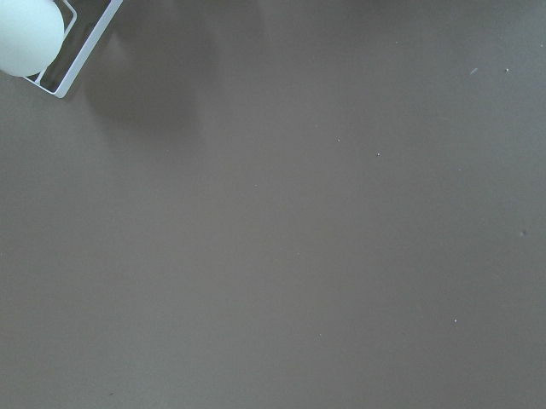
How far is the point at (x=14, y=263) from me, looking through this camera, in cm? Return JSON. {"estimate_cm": 41.1}
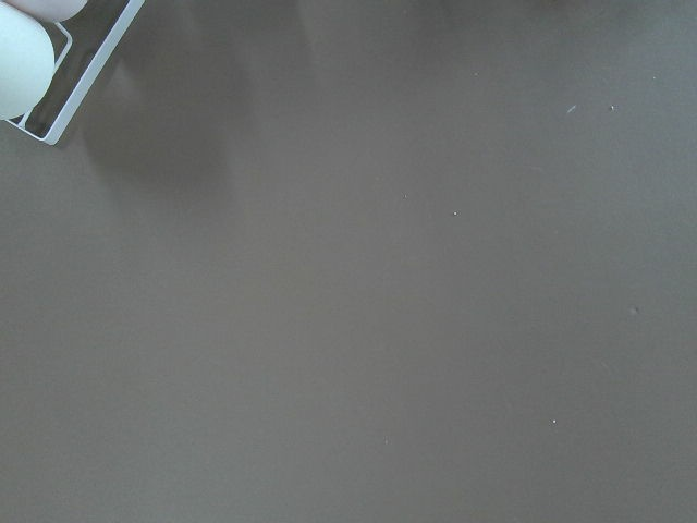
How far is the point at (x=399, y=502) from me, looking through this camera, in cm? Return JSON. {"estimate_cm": 39.4}
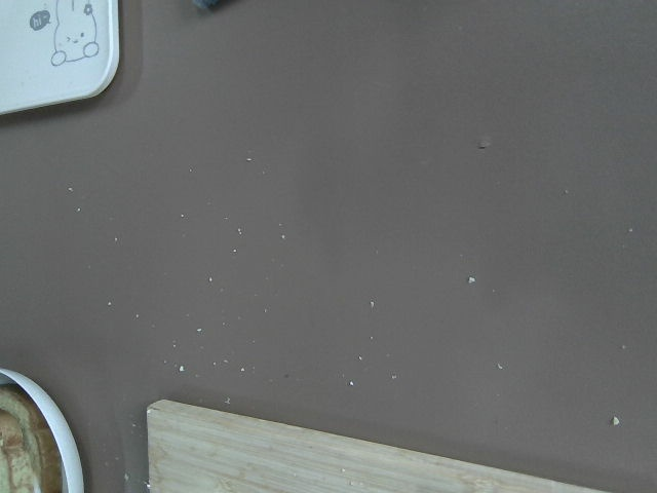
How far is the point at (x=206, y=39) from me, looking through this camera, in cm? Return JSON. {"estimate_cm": 34.4}
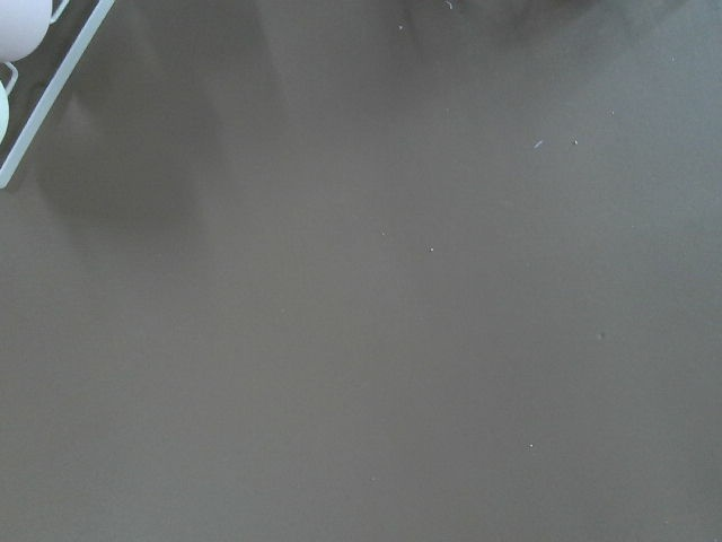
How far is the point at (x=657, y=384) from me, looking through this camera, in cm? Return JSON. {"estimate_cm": 44.0}
